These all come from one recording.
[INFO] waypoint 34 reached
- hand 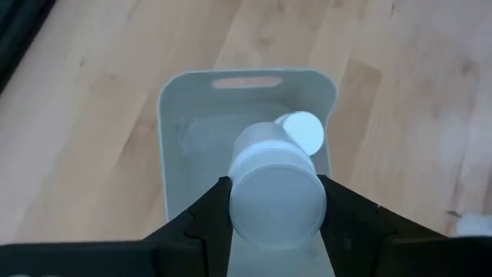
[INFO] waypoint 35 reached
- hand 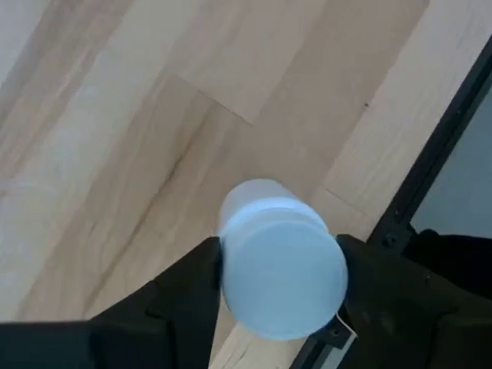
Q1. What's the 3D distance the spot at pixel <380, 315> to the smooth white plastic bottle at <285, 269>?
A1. 0.026 m

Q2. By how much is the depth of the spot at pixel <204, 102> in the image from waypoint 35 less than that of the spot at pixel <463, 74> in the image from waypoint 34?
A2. 0.179 m

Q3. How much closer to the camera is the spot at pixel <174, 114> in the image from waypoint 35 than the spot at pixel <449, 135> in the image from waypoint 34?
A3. 0.167 m

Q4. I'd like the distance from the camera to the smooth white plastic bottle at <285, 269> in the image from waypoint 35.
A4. 0.090 m

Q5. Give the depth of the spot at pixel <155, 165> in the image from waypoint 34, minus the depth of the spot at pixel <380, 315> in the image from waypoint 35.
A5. 0.158 m

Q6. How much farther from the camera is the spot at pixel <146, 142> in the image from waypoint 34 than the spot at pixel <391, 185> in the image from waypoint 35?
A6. 0.056 m

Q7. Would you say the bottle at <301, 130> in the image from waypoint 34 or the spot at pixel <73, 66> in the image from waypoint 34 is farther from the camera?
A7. The spot at pixel <73, 66> in the image from waypoint 34

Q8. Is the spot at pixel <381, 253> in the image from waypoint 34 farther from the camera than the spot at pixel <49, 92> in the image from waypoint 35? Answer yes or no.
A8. No

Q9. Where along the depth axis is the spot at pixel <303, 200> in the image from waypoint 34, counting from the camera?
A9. 0.085 m

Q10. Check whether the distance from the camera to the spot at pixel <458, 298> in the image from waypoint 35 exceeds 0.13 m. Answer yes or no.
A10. No

